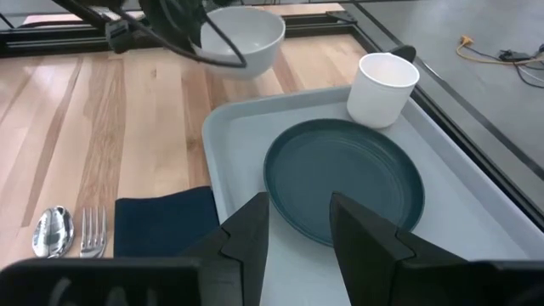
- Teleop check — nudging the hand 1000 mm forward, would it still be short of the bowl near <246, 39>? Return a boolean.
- false
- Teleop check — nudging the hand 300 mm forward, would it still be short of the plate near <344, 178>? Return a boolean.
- false
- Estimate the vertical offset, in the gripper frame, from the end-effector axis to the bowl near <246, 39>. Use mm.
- Looks like 73 mm up.
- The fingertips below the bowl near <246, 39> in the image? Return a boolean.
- True.
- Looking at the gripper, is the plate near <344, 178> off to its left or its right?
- It's right for the plate near <344, 178>.
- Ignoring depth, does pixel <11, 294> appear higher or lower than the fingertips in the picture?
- Pixel <11, 294> is lower in the picture.
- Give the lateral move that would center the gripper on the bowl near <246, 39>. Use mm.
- Around 59 mm left.
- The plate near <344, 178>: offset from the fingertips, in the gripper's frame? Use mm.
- Shift 83 mm right, 105 mm down and 240 mm forward.
